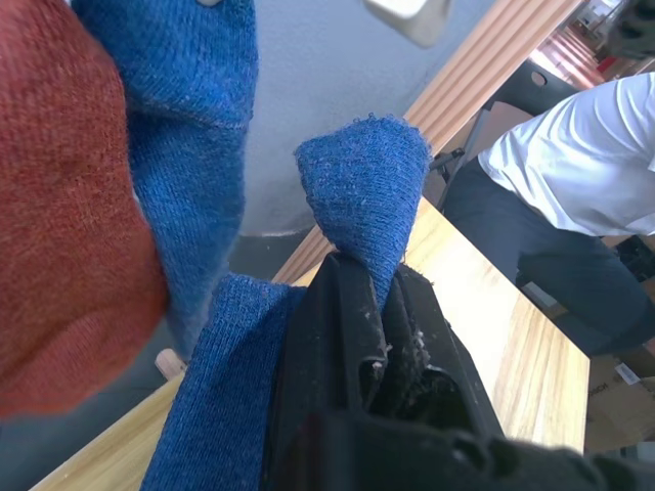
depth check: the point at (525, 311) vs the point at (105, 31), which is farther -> the point at (525, 311)
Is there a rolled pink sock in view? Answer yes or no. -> no
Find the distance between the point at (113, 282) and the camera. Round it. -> 4 in
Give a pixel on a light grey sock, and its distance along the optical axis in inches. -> not in frame
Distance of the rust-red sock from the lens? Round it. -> 3 in
